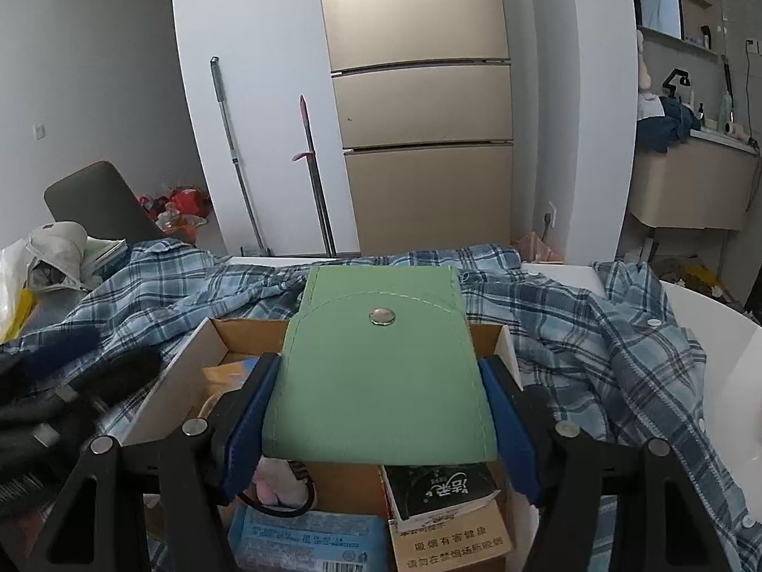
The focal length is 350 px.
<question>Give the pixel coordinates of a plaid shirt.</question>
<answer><591, 332></answer>
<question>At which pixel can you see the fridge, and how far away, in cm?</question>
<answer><418, 79>, 87.3 cm</answer>
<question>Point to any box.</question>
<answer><177, 388></answer>
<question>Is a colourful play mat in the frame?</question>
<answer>no</answer>
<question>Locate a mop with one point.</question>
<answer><236, 159></answer>
